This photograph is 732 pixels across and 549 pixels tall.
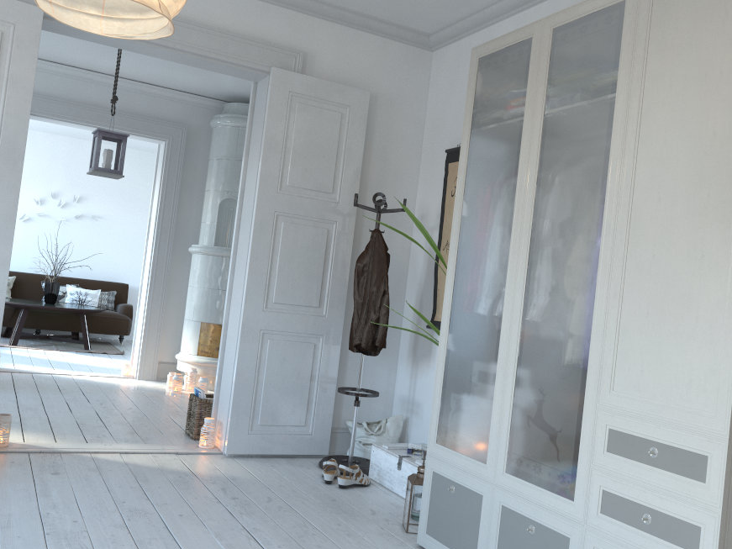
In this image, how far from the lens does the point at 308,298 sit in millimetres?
4613

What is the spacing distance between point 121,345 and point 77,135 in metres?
3.01

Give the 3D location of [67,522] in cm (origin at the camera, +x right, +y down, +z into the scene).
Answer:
(-120, 100, 301)

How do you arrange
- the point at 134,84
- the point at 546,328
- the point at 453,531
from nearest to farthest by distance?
the point at 453,531
the point at 546,328
the point at 134,84

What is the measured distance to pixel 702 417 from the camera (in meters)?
2.03

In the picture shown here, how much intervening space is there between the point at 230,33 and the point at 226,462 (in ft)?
8.23

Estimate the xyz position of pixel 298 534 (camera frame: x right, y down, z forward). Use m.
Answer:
(-0.29, 1.11, 3.19)

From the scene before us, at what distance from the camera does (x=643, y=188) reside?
7.59 ft

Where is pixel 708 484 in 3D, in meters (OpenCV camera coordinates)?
(0.91, 0.56, 1.99)

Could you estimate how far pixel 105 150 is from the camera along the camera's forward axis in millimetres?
5423

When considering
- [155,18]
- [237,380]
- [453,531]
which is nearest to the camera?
[155,18]

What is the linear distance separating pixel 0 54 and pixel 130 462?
7.34ft

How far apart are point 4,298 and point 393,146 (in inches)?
99.3

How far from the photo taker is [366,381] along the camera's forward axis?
4907 mm

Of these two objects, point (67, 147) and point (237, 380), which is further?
point (67, 147)

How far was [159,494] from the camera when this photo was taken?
3.53m

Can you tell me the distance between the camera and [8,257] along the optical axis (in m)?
3.86

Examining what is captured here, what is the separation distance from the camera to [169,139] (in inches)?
285

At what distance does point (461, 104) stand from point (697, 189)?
2.69m

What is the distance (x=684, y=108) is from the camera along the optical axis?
221cm

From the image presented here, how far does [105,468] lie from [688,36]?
3.33 meters

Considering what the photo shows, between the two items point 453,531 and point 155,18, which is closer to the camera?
point 155,18

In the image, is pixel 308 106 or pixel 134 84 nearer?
pixel 308 106
